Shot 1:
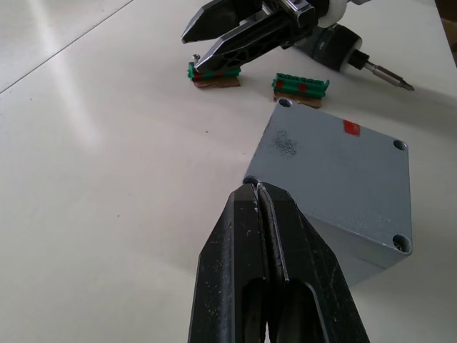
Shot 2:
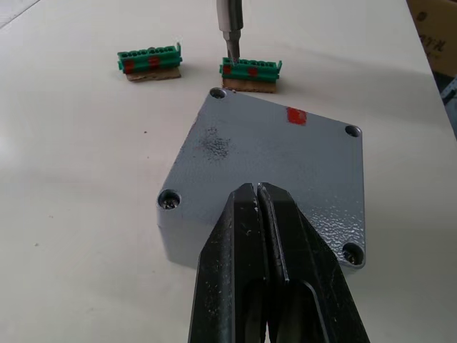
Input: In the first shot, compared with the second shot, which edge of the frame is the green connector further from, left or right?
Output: left
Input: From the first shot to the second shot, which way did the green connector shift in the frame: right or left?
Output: left
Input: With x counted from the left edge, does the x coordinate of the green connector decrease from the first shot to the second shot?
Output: yes
